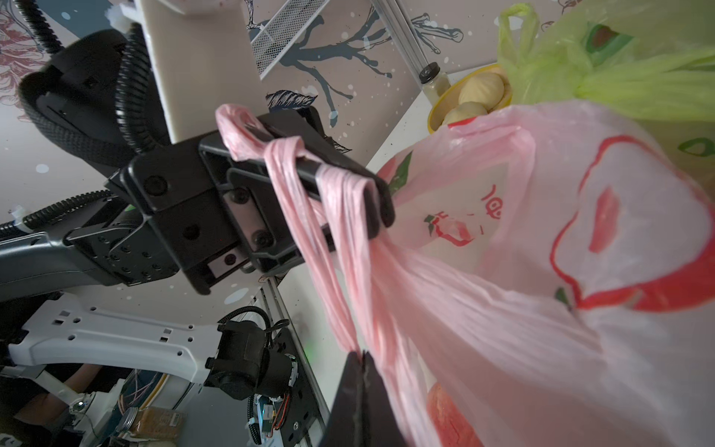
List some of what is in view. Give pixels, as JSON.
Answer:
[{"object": "peach", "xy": [449, 418]}]

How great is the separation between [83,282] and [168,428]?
0.548 meters

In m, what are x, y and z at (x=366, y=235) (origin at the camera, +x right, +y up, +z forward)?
(0.003, -0.005, 0.084)

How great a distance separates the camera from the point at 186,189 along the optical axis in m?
0.107

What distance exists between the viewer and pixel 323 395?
389 millimetres

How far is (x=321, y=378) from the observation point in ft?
1.349

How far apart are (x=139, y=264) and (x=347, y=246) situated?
8.19 inches

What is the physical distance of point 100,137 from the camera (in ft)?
0.511

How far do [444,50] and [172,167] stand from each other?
2.565ft

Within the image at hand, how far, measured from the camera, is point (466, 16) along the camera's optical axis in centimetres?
58.7

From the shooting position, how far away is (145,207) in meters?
0.103

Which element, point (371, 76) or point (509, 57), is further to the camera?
point (371, 76)

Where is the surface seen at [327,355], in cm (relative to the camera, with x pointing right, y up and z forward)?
(-5.3, -21.4, 42.8)

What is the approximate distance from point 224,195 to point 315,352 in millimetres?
410

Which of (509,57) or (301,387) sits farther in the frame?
(301,387)

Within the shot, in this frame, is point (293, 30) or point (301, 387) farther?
point (293, 30)

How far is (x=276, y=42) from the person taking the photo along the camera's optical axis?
54.3 centimetres

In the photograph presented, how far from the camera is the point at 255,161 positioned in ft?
0.327
